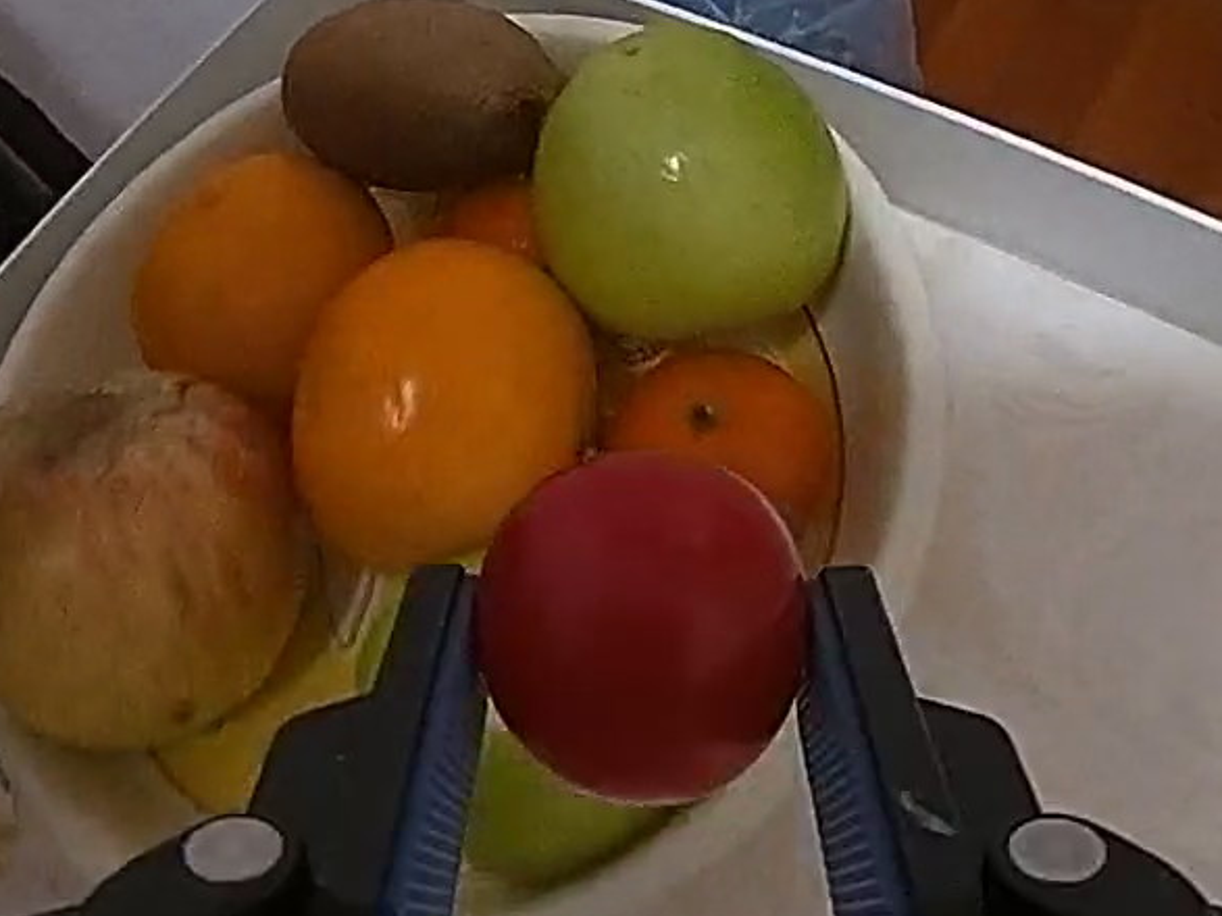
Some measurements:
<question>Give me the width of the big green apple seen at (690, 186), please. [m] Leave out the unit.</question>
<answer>0.052</answer>
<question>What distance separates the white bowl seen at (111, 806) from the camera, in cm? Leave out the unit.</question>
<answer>20.4</answer>
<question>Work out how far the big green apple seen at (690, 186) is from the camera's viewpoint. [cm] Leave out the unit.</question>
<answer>20.6</answer>
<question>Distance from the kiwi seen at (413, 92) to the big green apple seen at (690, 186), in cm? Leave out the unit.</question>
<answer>6.2</answer>
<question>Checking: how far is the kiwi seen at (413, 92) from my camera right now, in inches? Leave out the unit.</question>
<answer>9.3</answer>
